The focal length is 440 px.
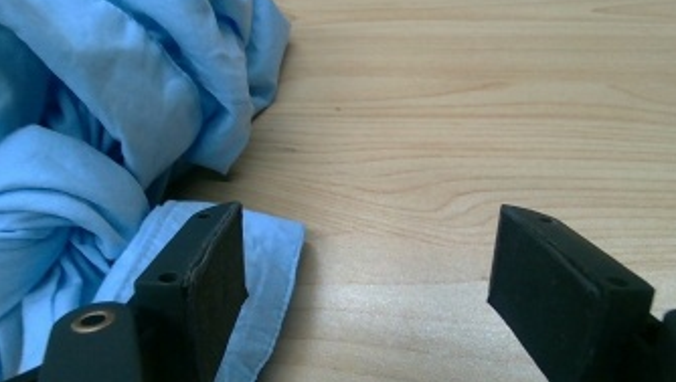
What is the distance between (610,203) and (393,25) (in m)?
0.160

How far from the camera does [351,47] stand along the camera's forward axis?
0.852 ft

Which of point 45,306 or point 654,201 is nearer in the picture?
point 45,306

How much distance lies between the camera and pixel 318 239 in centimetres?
17.8

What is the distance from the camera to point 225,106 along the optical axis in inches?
6.30

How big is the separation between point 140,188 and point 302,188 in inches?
2.94

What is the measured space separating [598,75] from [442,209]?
0.344 feet

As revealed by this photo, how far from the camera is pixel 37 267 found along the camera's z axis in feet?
0.411

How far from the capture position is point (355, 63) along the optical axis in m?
0.249

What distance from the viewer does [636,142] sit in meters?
0.180

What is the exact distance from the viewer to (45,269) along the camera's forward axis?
0.423ft

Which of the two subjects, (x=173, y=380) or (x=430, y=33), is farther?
(x=430, y=33)

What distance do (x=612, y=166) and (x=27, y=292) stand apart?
0.209 m

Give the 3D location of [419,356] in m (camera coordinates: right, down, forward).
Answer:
(0.027, 0.054, 0.142)

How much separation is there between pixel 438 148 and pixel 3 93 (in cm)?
15.7

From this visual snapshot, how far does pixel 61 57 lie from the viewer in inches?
4.49

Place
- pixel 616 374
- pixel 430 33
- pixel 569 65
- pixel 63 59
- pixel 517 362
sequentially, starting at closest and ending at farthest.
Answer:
pixel 616 374, pixel 63 59, pixel 517 362, pixel 569 65, pixel 430 33

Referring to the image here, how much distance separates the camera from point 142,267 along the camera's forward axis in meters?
0.123

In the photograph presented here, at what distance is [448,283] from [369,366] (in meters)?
0.040

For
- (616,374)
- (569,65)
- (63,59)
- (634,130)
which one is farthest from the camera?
(569,65)

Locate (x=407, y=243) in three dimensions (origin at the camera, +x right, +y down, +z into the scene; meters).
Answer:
(0.027, 0.020, 0.169)

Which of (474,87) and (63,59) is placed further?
(474,87)

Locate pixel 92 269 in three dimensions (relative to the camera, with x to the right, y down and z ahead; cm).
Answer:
(-7.6, 2.4, 13.2)
